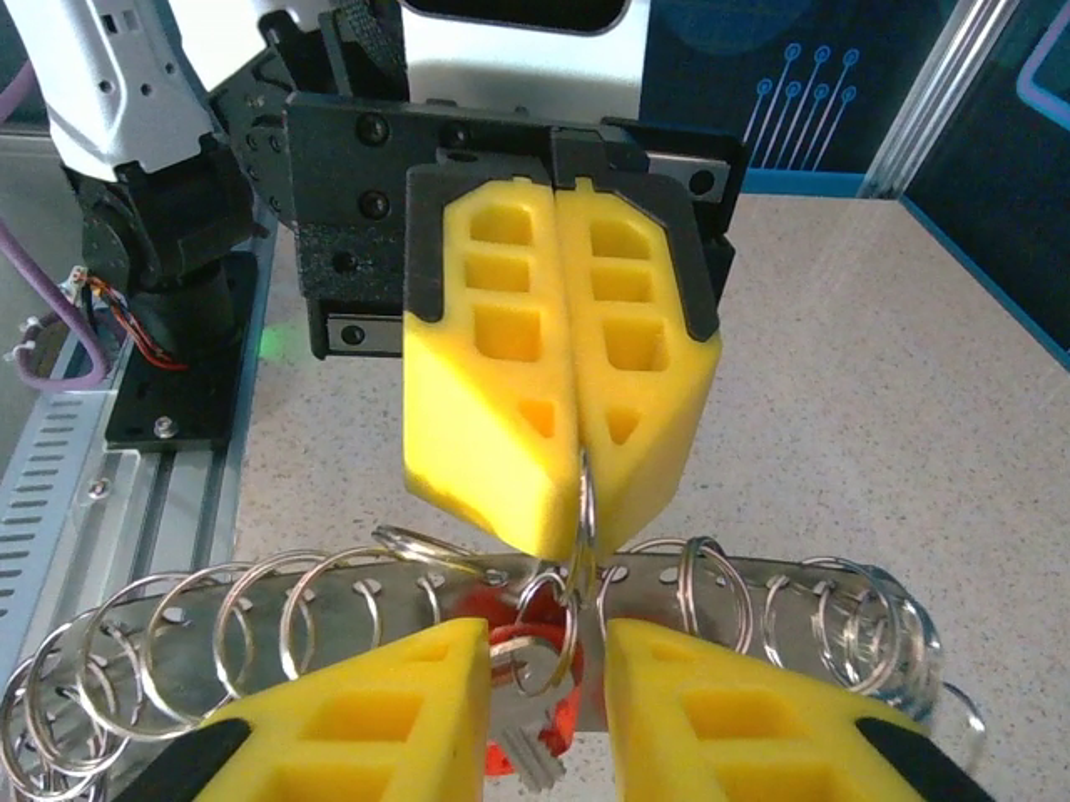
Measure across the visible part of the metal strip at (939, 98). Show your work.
Physical span ≈ 5.4 cm
Edges: (915, 84), (955, 108)
Apparent span = sqrt((955 - 915)^2 + (108 - 84)^2) = 47 px
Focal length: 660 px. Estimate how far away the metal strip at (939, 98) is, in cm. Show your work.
Depth = focal length * physical span / apparent span = 660 * 5.4 / 47 = 75.8 cm
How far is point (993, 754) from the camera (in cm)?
34.8
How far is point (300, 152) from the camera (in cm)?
12.8
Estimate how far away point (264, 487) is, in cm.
39.5
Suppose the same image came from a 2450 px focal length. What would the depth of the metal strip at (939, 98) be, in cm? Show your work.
Depth = focal length * physical span / apparent span = 2450 * 5.4 / 47 = 281.5 cm
